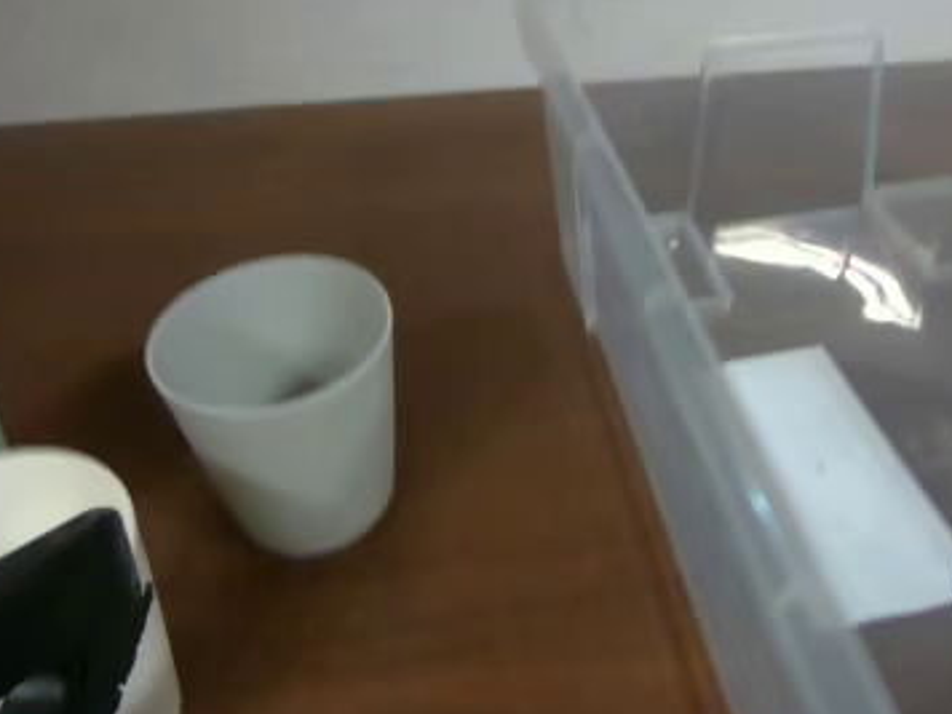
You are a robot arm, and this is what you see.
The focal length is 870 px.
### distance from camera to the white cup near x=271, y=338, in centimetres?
about 32.0 cm

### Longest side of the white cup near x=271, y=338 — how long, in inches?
about 4.0 in

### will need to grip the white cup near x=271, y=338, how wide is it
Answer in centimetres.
about 6.6 cm

